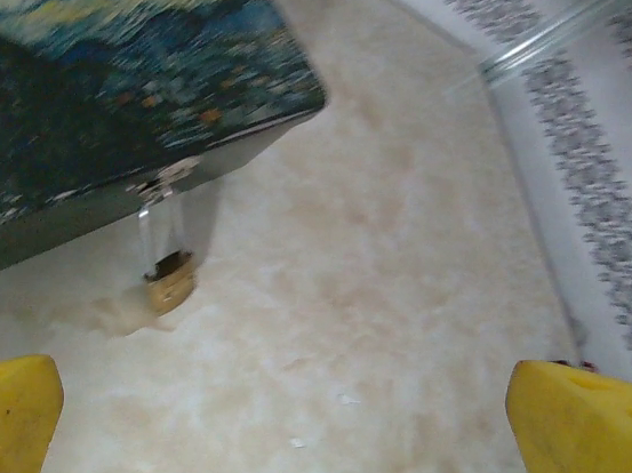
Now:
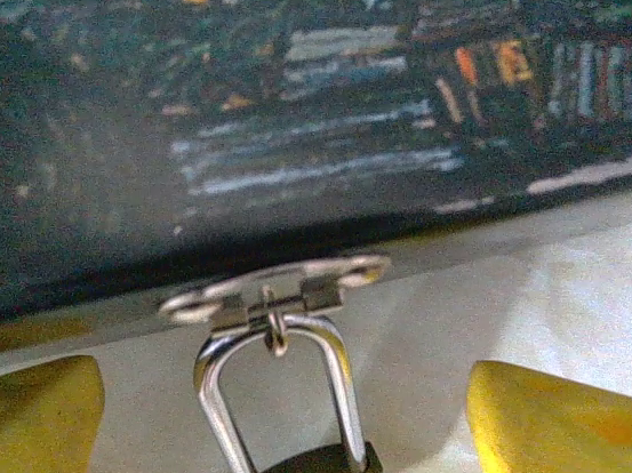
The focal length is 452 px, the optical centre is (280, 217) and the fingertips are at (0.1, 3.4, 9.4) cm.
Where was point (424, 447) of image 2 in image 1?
[199, 261]
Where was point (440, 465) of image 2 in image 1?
[206, 266]
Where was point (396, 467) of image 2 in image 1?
[192, 269]
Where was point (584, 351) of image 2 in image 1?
[245, 215]
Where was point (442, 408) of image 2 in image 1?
[202, 246]
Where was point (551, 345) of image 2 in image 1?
[233, 215]
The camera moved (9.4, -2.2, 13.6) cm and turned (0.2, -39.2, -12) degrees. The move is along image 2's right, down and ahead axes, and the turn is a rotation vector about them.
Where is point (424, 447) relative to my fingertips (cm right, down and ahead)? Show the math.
Match in image 1: (199, 261)
Lens distortion: small
Without the rotation = (199, 261) rotated by (-0.2, 39.2, 12) degrees = (519, 284)
Parallax in y = 284 - 447 = -163 px
Pixels from centre = 284 - 217 = 67 px
Depth = (focal length * move down - pixels from centre * move ahead) / parallax = (452 * (-2.2) - 67 * 13.6) / (-163) = (-994.4 - 911.2) / (-163) = -1905.6 / (-163) = 11.7 cm
Right of the camera = (x - centre x) * depth / focal length = (424 - 280) * 11.7 / 452 = 3.7 cm
Down from the camera = (y - centre y) * depth / focal length = (447 - 217) * 11.7 / 452 = 6.0 cm
Offset = (right, down, depth) - fingertips = (3.7, 6.0, 11.7) - (0.1, 3.4, 9.4) = (3.6, 2.6, 2.3) cm
Between the fingers? no
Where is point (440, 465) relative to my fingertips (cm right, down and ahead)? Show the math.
Match in image 1: (206, 266)
Lens distortion: small
Without the rotation = (206, 266) rotated by (-0.2, 39.2, 12) degrees = (526, 292)
Parallax in y = 292 - 465 = -173 px
Pixels from centre = 292 - 217 = 75 px
Depth = (focal length * move down - pixels from centre * move ahead) / parallax = (452 * (-2.2) - 75 * 13.6) / (-173) = (-994.4 - 1020) / (-173) = -2014.4 / (-173) = 11.6 cm
Right of the camera: about 4.2 cm
Down from the camera: about 6.5 cm
Offset = (right, down, depth) - fingertips = (4.2, 6.5, 11.6) - (0.1, 3.4, 9.4) = (4.1, 3.1, 2.2) cm
Between the fingers? no
